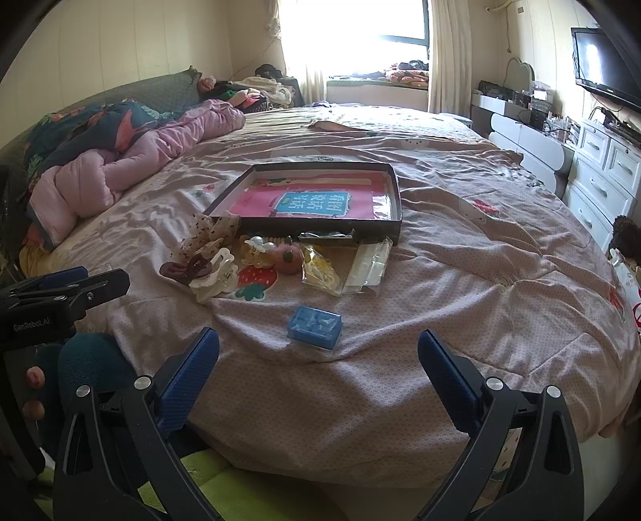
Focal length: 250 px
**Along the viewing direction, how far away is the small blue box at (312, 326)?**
Approx. 20.5 centimeters

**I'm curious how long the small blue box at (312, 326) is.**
Approx. 4.4 centimeters

